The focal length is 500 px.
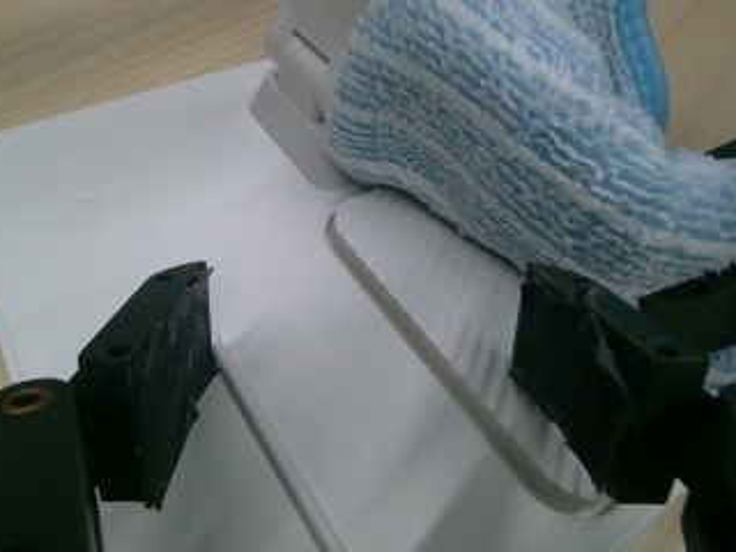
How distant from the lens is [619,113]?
0.10 meters

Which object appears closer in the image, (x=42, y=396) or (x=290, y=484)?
(x=42, y=396)

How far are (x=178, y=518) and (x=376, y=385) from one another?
0.170 ft

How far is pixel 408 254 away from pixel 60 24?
182 mm

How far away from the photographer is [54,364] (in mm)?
94

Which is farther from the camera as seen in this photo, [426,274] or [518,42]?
[426,274]

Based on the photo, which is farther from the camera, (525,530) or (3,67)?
(3,67)

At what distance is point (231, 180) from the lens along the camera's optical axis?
14.6 centimetres

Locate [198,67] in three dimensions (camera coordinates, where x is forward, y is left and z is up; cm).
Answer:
(19.4, 6.8, 8.3)

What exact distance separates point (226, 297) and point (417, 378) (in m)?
0.05

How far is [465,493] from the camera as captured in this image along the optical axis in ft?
0.36

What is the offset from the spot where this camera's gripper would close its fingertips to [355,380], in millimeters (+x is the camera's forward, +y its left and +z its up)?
(5, 3, -17)

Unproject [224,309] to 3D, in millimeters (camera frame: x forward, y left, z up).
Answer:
(121, 36, -8)

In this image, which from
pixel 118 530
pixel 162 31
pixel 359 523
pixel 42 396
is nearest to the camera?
pixel 42 396

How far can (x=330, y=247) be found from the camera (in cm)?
14.0

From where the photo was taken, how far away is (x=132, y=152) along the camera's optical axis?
14.4 centimetres

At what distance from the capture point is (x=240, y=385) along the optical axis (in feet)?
0.35

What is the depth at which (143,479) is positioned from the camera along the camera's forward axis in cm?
6.6

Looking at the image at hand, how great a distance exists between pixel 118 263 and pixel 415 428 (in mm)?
83

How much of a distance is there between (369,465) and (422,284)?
0.162 feet

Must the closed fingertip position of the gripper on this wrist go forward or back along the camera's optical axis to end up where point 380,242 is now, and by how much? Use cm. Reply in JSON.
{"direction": "forward", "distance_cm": 2.7}

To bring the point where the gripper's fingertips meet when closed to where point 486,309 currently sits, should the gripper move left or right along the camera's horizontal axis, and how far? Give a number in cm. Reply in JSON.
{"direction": "right", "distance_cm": 3.2}

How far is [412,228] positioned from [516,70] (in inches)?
2.09

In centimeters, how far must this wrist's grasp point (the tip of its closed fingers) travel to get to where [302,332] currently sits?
1.9

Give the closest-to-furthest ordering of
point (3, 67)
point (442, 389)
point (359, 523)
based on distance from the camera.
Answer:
1. point (359, 523)
2. point (442, 389)
3. point (3, 67)

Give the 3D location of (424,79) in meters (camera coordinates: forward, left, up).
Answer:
(0.115, -0.012, 0.045)

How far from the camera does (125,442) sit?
2.50 inches
